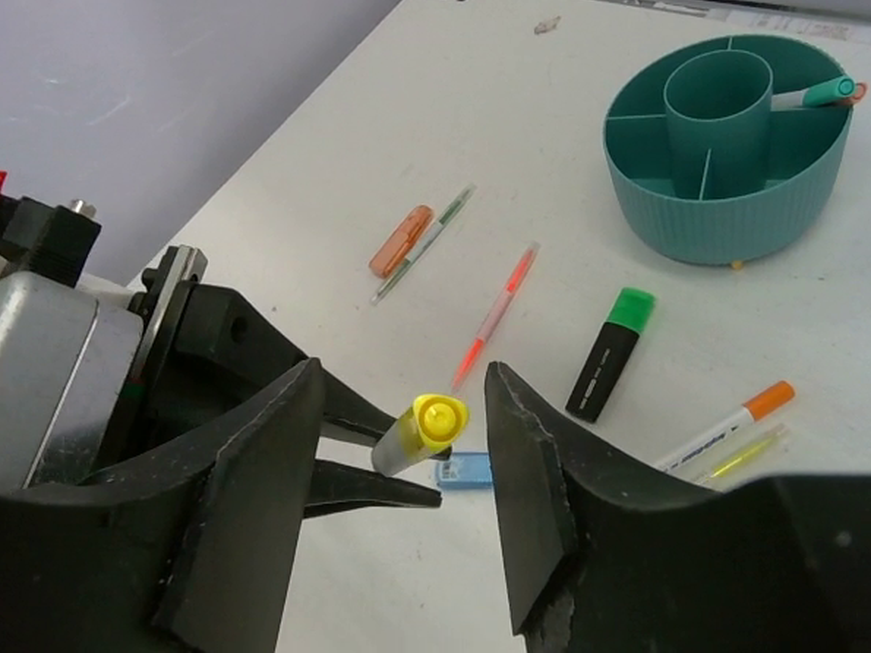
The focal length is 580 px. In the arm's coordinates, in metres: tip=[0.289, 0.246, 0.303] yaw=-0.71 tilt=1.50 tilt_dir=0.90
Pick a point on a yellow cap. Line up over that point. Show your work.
Yellow cap: at (438, 422)
Where the gripper would land: (599, 568)
Error right in the image ≈ 0.008 m, after correcting for the viewing angle (in raw pixels, the point is left of the landing spot)
Error up in the image ≈ -0.014 m, after correcting for the viewing angle (in raw pixels, the point is above the landing spot)
Image right, in the arm's axes = (cos(yaw), sin(yaw)) = (cos(-0.71), sin(-0.71)) = (0.758, -0.652)
Image up, in the arm's axes = (-sin(yaw), cos(yaw)) = (0.652, 0.758)
Move = error right × image right + error up × image up = 0.008 × (0.758, -0.652) + (-0.014) × (0.652, 0.758) = (-0.003, -0.016) m
Target = tip + move = (0.289, 0.246) + (-0.003, -0.016) = (0.286, 0.230) m
Distance to move = √((-0.003)² + (-0.016)²) = 0.016 m
Lined up already (within 0.02 m)? 0.016 < 0.02, so yes
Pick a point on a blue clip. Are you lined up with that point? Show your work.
Blue clip: at (464, 470)
Where the gripper would land: (599, 568)
Error right in the image ≈ -0.084 m
Error up in the image ≈ 0.070 m
Image right, in the arm's axes = (cos(yaw), sin(yaw)) = (cos(-0.71), sin(-0.71)) = (0.758, -0.652)
Image up, in the arm's axes = (-sin(yaw), cos(yaw)) = (0.652, 0.758)
Move = error right × image right + error up × image up = -0.084 × (0.758, -0.652) + 0.070 × (0.652, 0.758) = (-0.018, 0.108) m
Target = tip + move = (0.289, 0.246) + (-0.018, 0.108) = (0.271, 0.354) m
Distance to move = √((-0.018)² + 0.108²) = 0.109 m
Lined up (within 0.02 m)? 0.109 ≥ 0.02, so no
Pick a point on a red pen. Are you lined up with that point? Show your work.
Red pen: at (496, 314)
Where the gripper would land: (599, 568)
Error right in the image ≈ -0.052 m
Error up in the image ≈ 0.200 m
Image right, in the arm's axes = (cos(yaw), sin(yaw)) = (cos(-0.71), sin(-0.71)) = (0.758, -0.652)
Image up, in the arm's axes = (-sin(yaw), cos(yaw)) = (0.652, 0.758)
Move = error right × image right + error up × image up = -0.052 × (0.758, -0.652) + 0.200 × (0.652, 0.758) = (0.091, 0.186) m
Target = tip + move = (0.289, 0.246) + (0.091, 0.186) = (0.380, 0.432) m
Distance to move = √(0.091² + 0.186²) = 0.207 m
Lined up (within 0.02 m)? 0.207 ≥ 0.02, so no
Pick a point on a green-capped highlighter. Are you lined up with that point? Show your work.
Green-capped highlighter: at (612, 353)
Where the gripper would land: (599, 568)
Error right in the image ≈ 0.034 m
Error up in the image ≈ 0.139 m
Image right, in the arm's axes = (cos(yaw), sin(yaw)) = (cos(-0.71), sin(-0.71)) = (0.758, -0.652)
Image up, in the arm's axes = (-sin(yaw), cos(yaw)) = (0.652, 0.758)
Move = error right × image right + error up × image up = 0.034 × (0.758, -0.652) + 0.139 × (0.652, 0.758) = (0.116, 0.083) m
Target = tip + move = (0.289, 0.246) + (0.116, 0.083) = (0.405, 0.329) m
Distance to move = √(0.116² + 0.083²) = 0.143 m
Lined up (within 0.02 m)? 0.143 ≥ 0.02, so no
